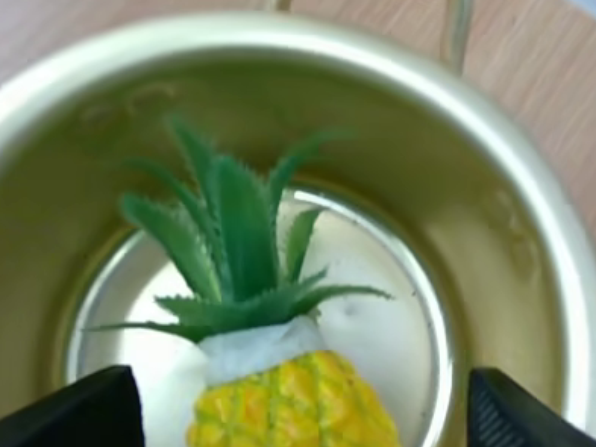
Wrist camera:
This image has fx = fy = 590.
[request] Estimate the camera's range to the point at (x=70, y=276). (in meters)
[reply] 0.19
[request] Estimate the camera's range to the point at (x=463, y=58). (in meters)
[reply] 0.23
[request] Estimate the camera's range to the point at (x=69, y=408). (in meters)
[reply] 0.09
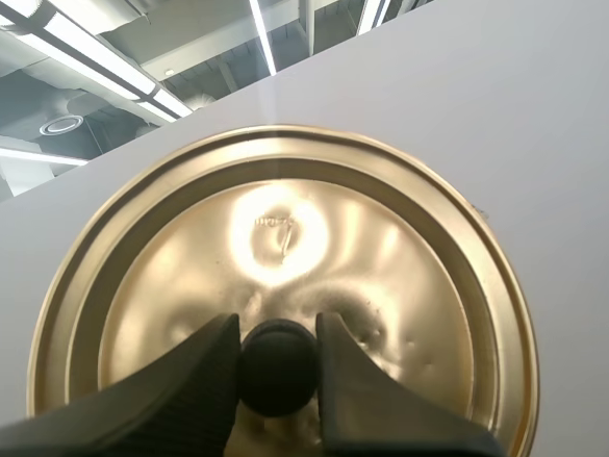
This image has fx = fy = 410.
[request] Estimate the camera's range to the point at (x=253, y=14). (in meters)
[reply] 1.57
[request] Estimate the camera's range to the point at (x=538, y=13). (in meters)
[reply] 0.32
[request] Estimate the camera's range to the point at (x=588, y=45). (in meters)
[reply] 0.31
